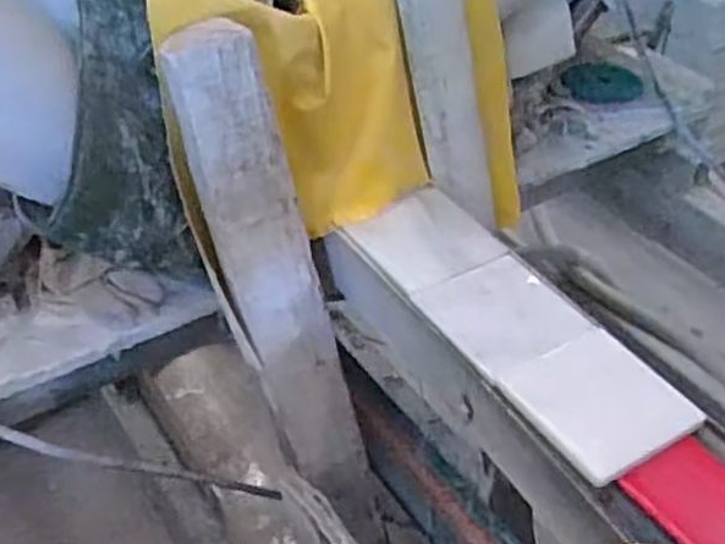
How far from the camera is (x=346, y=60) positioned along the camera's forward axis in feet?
2.37

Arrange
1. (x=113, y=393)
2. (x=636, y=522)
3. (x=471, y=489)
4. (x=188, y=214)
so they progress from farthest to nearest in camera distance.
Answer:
(x=113, y=393) → (x=471, y=489) → (x=188, y=214) → (x=636, y=522)

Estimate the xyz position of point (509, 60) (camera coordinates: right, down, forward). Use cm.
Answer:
(13.6, -19.6, 80.5)

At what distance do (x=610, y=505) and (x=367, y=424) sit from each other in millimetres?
371

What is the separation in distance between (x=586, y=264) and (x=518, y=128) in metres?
0.72

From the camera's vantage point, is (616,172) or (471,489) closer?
(471,489)

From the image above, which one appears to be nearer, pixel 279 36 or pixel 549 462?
pixel 549 462

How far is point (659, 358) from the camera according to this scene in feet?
4.76

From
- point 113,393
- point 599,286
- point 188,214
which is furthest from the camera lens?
point 599,286

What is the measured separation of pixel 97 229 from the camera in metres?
0.61

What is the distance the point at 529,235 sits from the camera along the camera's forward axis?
5.208 ft

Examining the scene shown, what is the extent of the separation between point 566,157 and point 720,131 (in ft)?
3.57

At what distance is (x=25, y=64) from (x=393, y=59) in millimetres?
297

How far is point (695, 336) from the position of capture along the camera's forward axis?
1.81 m

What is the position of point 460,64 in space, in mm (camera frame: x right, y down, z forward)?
(85, -181, 754)

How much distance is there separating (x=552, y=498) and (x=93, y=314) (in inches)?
15.49

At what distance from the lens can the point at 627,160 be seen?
1318 millimetres

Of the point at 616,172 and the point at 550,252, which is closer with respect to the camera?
the point at 616,172

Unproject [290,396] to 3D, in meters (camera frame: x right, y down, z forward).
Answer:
(-0.061, 0.106, 0.739)

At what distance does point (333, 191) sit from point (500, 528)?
37.6 cm

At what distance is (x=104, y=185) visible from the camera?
60.2cm

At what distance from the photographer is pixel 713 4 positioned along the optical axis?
1.63 metres

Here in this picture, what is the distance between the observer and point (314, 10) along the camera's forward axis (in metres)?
0.70
